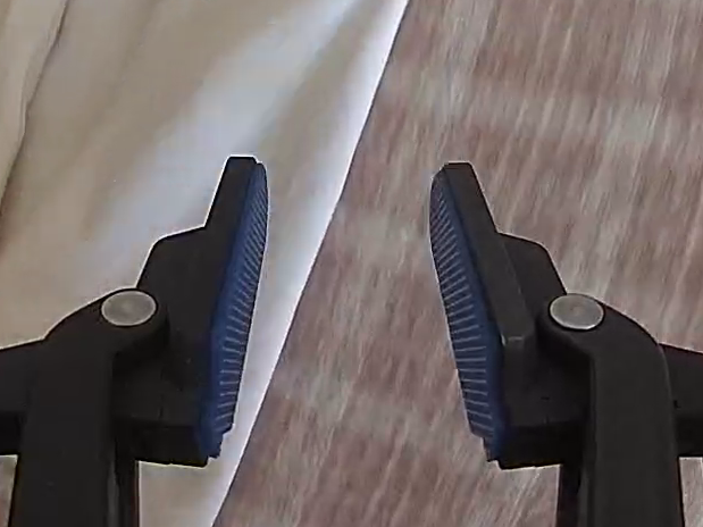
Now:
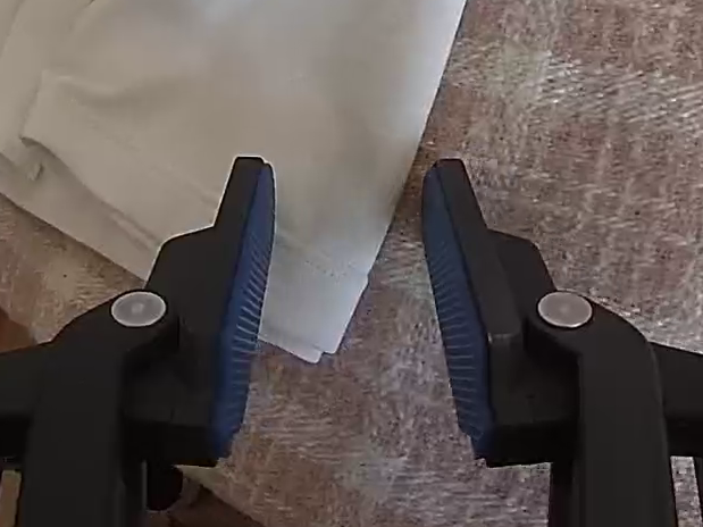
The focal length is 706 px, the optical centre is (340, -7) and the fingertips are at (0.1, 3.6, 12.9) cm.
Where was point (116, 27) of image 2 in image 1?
[13, 300]
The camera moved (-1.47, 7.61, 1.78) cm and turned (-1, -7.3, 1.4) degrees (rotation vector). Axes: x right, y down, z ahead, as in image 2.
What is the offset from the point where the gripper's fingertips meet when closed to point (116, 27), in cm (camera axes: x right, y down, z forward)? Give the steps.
In image 1: (13, 300)
Lens distortion: too large to triangulate
Estimated depth ~ 16.5 cm
Right of the camera ~ -5.4 cm
Down from the camera ~ 0.8 cm
From the fingertips = (right, down, depth) - fingertips = (-5.4, 0.8, 16.5) - (0.1, 3.6, 12.9) = (-5.5, -2.8, 3.6) cm
If I closed now, would that point be between the fingertips? no
